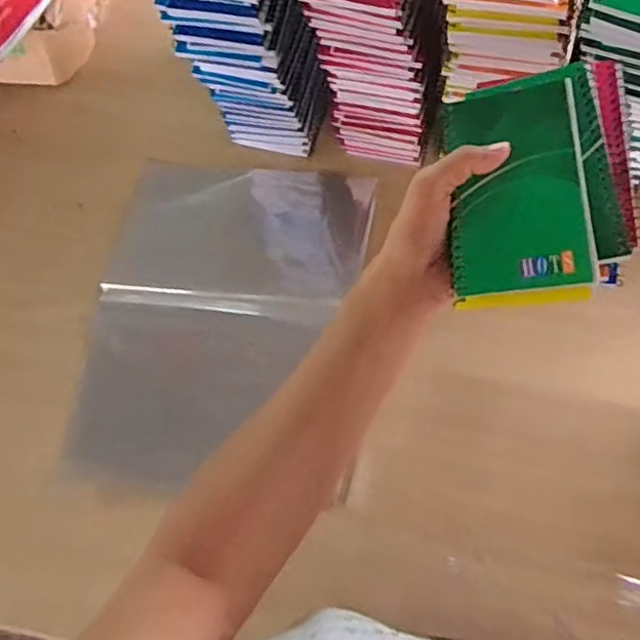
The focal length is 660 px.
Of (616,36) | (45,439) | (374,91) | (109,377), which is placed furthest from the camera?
(45,439)

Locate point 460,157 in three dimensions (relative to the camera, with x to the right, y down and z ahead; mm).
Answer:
(84, -97, 382)

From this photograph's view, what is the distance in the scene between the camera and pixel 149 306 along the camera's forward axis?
72.8 cm

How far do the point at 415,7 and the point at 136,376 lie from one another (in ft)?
1.546

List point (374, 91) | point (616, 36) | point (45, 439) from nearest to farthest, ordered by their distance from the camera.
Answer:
1. point (616, 36)
2. point (374, 91)
3. point (45, 439)

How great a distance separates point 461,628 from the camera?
2.017ft

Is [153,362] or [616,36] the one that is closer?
[616,36]

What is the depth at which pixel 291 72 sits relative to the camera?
630 mm

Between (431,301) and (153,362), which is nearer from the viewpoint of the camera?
(431,301)

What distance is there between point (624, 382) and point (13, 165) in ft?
2.379

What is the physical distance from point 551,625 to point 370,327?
1.170ft

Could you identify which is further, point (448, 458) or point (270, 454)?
point (448, 458)

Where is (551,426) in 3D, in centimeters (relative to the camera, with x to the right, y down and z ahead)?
(21.9, 9.8, 62.4)

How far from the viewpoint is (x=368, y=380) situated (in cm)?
42.0

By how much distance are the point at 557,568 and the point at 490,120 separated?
1.375ft

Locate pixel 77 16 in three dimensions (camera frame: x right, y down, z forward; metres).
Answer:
(-0.292, -0.370, 0.812)

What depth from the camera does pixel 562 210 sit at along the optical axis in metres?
0.367

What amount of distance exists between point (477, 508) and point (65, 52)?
68.6 cm

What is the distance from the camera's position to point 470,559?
2.052 ft

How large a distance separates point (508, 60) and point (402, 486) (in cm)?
38.7

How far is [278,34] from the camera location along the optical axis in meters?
0.571

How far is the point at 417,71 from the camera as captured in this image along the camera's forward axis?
56.5 centimetres

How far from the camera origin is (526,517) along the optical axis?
0.623 m
